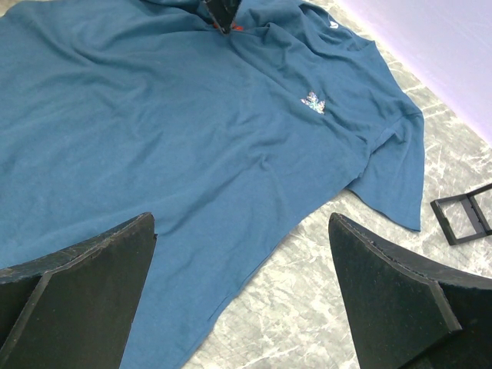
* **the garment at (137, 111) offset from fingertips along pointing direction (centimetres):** 24
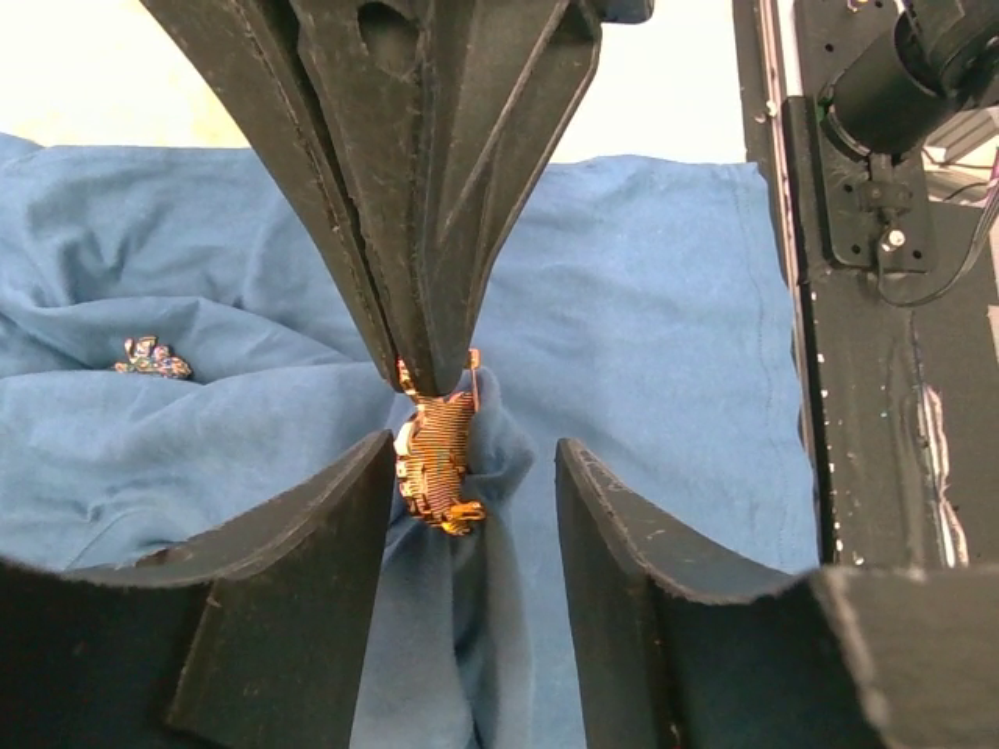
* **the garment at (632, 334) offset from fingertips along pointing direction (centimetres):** 15
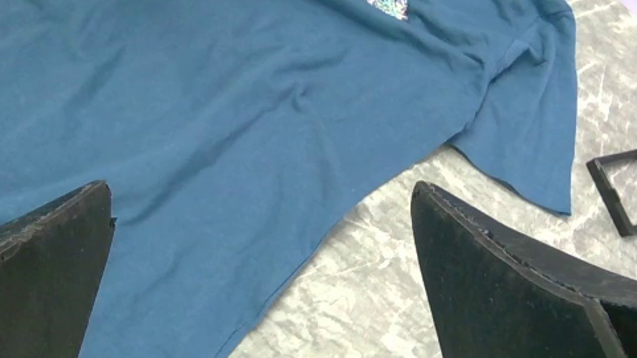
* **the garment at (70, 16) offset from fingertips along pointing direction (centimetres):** 23
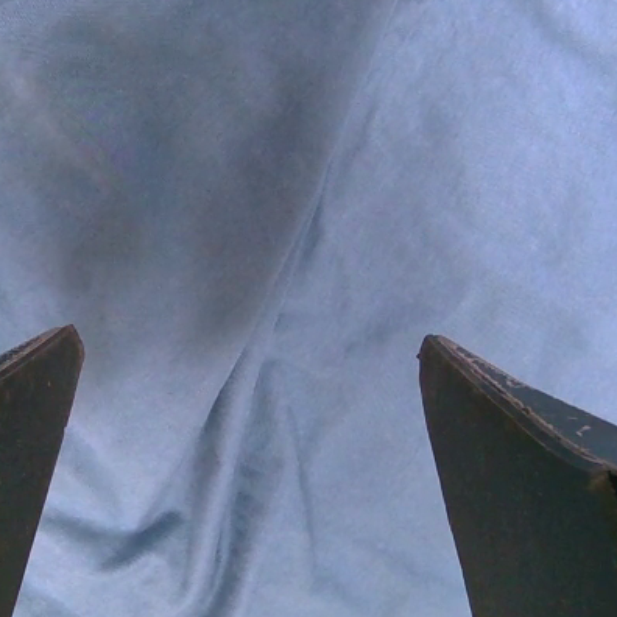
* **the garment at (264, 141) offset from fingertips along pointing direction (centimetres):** 9
